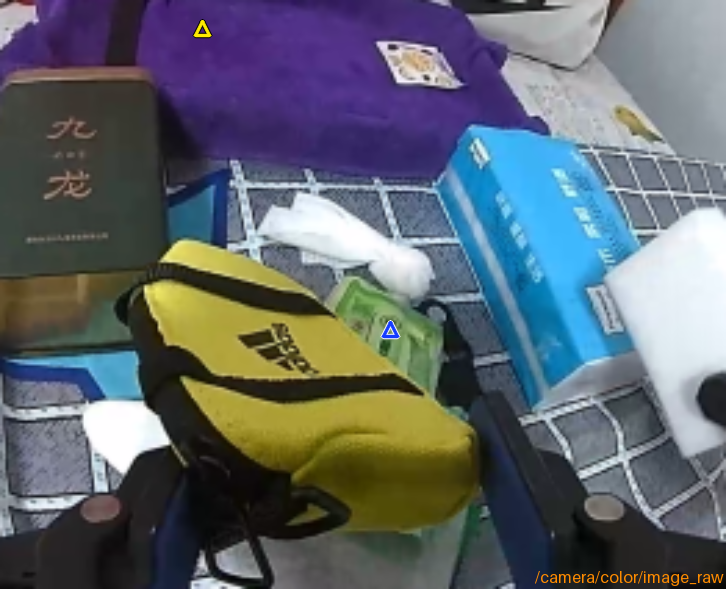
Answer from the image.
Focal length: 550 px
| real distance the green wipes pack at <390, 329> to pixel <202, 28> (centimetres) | 28 |
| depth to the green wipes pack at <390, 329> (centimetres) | 24 |
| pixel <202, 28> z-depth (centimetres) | 36 |
